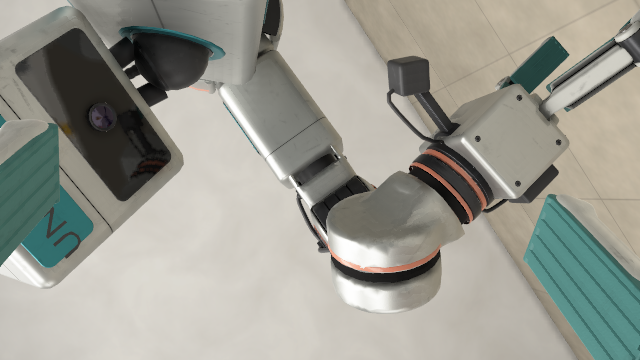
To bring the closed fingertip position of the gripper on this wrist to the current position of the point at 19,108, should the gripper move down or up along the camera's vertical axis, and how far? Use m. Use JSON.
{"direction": "up", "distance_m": 0.058}

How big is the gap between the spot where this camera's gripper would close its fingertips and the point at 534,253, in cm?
7.3

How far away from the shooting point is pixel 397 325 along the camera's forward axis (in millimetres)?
2971

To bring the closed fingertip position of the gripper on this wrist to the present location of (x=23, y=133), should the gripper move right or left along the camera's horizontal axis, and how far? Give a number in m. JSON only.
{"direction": "left", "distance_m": 0.073}

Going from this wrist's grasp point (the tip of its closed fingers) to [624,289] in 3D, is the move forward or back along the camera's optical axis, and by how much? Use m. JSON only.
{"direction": "back", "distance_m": 0.038}

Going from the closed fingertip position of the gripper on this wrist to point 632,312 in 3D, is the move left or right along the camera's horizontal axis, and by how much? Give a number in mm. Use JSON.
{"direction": "right", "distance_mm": 75}

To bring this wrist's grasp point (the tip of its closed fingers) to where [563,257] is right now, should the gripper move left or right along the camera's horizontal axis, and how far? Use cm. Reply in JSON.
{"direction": "right", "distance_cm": 7.2}

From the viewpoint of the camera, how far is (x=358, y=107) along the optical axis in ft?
9.741

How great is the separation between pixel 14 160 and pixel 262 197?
2758 mm

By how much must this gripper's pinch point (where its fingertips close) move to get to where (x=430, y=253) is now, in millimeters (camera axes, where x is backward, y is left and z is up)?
(-222, -80, -46)

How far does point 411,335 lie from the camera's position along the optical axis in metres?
2.981

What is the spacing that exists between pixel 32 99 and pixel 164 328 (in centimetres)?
255.3

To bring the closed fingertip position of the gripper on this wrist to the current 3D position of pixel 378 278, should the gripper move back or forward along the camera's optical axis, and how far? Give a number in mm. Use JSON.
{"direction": "forward", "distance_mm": 221}

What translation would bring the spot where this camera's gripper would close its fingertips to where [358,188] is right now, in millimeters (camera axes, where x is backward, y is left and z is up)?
(-560, -53, -6)

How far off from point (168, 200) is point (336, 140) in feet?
7.226

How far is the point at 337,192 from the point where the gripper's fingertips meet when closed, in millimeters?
580

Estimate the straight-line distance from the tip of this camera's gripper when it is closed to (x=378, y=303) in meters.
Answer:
0.245

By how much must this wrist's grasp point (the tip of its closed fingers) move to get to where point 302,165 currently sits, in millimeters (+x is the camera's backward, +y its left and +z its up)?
(-581, 20, 24)

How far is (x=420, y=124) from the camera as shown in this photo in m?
3.017

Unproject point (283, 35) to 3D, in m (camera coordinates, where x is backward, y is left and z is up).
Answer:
(-2.920, 0.187, 0.741)
